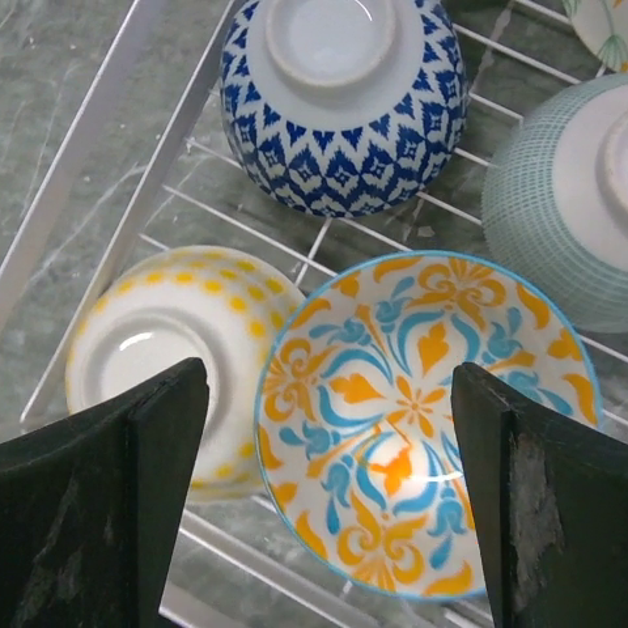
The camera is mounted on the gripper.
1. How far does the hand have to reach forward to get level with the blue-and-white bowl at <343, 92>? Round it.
approximately 10 centimeters
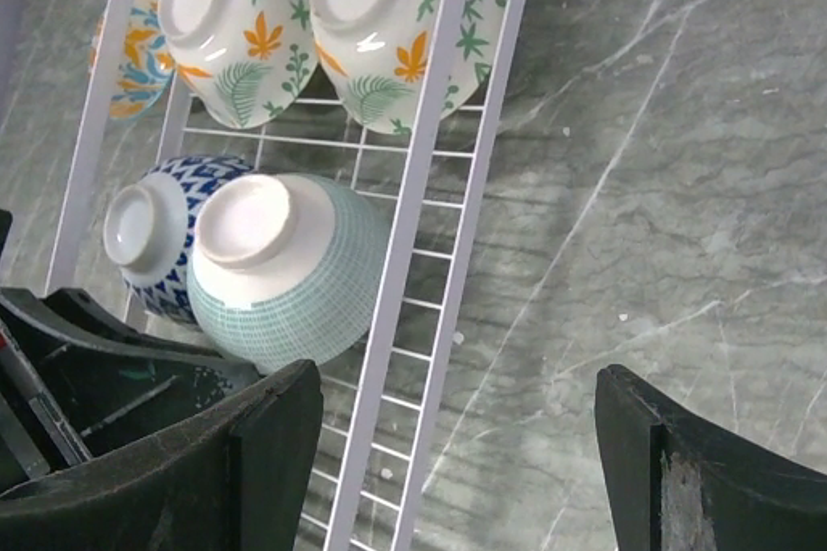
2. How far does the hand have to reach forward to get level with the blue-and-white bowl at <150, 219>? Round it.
approximately 18 centimeters
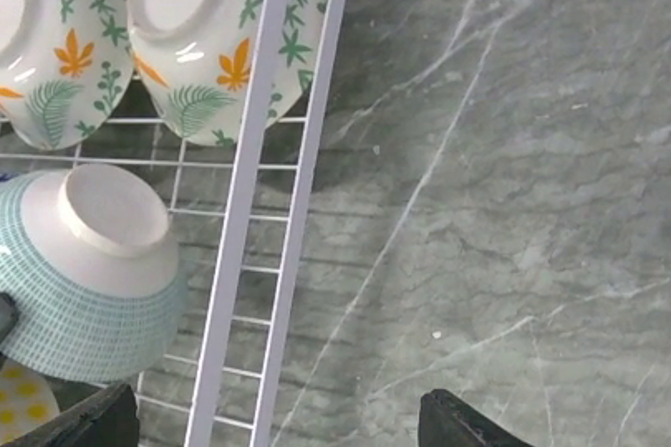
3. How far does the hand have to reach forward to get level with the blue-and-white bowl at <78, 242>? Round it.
approximately 12 centimeters
